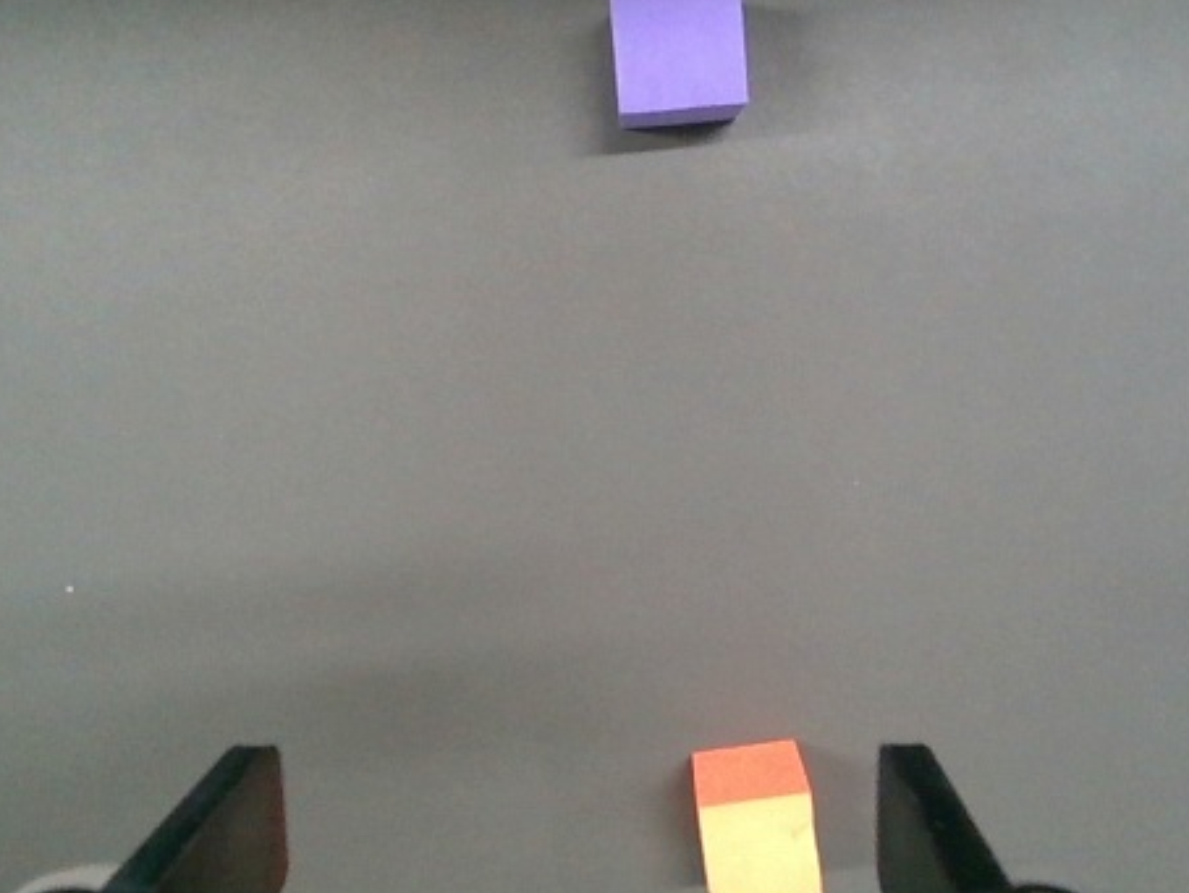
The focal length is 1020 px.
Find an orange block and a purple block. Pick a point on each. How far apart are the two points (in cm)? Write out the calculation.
Orange block: pixel (752, 786), depth ≈ 55.1 cm
Purple block: pixel (682, 58), depth ≈ 47.6 cm
Difference across the image ≈ 37.2 cm
Depth difference = 55.1 − 47.6 = 7.5 cm
Total distance = √(difference across the image² + depth difference²) = √(37.2² + 7.5²) = 37.9 cm
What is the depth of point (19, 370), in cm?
56.2
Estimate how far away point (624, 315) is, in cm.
55.4
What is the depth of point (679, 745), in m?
0.594
